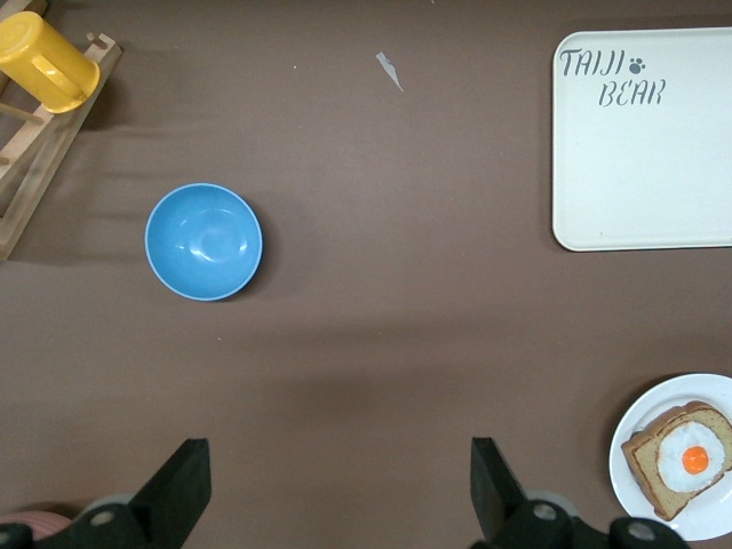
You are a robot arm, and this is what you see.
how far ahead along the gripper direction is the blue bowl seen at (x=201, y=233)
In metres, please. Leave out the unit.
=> 0.385
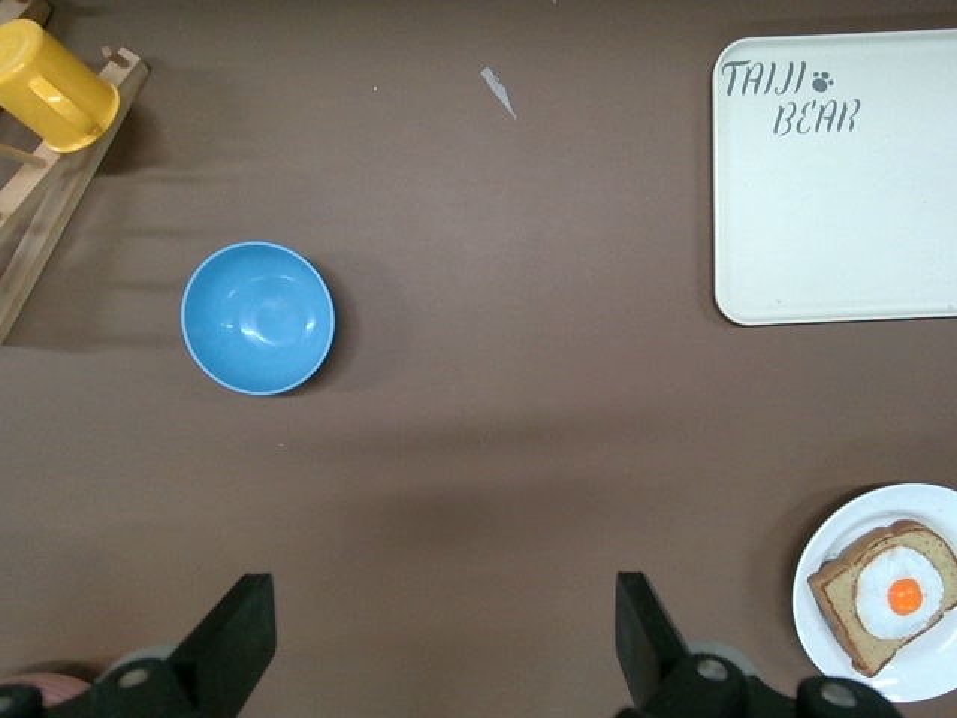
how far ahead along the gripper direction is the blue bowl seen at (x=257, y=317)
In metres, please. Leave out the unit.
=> 0.387
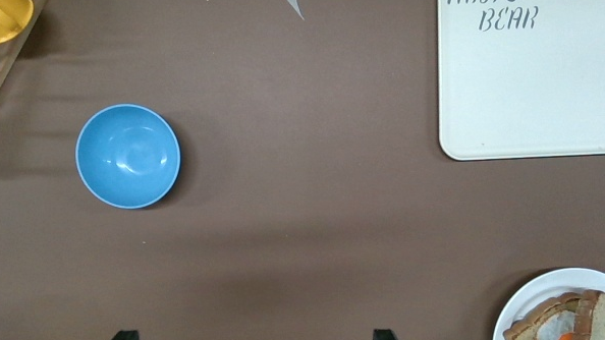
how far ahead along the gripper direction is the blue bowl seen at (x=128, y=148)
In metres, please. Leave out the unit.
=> 0.385
